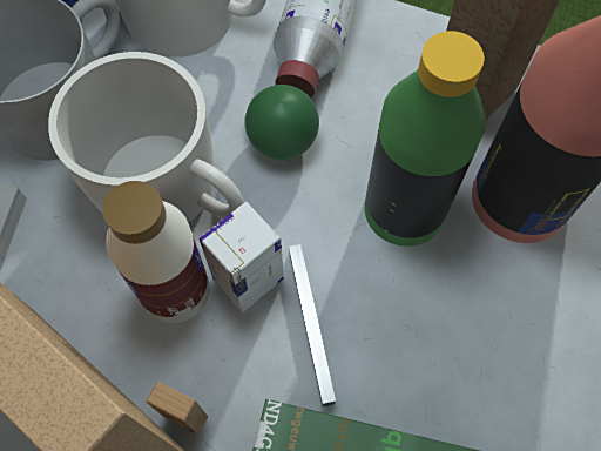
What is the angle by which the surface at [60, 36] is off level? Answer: ~88°.
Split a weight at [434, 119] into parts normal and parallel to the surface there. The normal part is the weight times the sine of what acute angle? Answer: ~24°.
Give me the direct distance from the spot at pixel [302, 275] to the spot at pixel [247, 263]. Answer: ~7 cm.
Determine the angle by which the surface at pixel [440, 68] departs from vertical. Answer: ~90°.
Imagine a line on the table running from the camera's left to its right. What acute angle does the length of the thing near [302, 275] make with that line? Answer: ~78°.
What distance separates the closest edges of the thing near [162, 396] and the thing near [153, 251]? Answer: ~5 cm.
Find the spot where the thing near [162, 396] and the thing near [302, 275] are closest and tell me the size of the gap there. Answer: ~7 cm.
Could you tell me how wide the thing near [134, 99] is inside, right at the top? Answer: ~9 cm.
